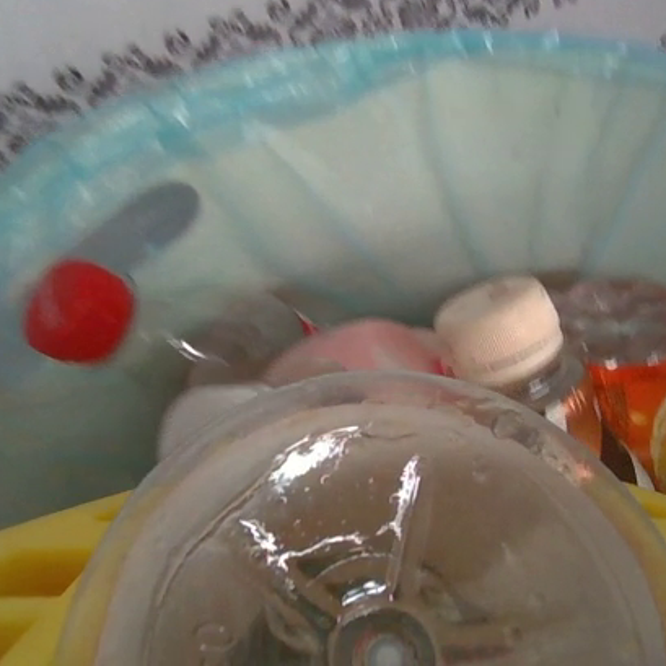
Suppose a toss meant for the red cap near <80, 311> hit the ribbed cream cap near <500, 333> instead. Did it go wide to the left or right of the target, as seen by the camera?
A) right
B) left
A
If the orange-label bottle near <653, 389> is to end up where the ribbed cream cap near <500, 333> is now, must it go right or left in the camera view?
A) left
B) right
A
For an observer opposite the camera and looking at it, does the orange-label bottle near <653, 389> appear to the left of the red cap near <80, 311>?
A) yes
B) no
A
